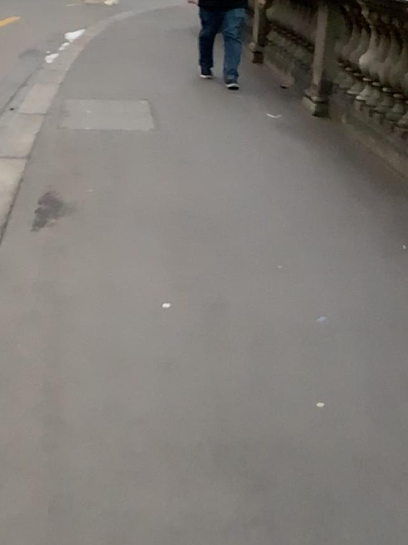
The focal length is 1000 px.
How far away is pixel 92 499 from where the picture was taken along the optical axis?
8.58 ft

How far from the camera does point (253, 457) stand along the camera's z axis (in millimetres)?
2843

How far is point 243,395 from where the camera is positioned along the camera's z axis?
3187 millimetres

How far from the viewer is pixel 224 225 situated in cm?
489

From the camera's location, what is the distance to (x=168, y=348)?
11.5 ft
